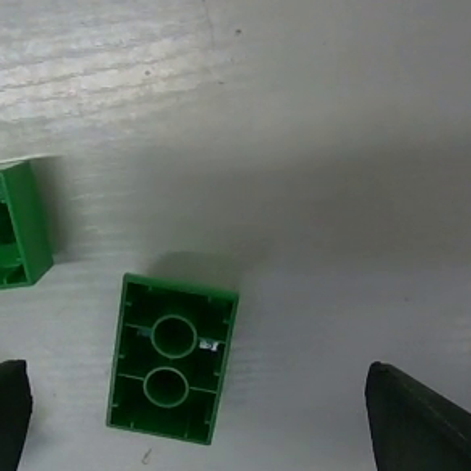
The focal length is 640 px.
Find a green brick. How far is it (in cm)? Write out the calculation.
Position in the image: (176, 326)
Opposite edges: (155, 434), (182, 284)
Span in pixels = √((182 - 155)² + (434 - 284)²) = 152 px
True span ≈ 4.4 cm
Distance = focal length · true span / span in pixels = 640 · 4.4 / 152 = 18.5 cm
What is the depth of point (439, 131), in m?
0.17
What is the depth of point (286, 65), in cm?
16.9
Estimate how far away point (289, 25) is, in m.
0.17
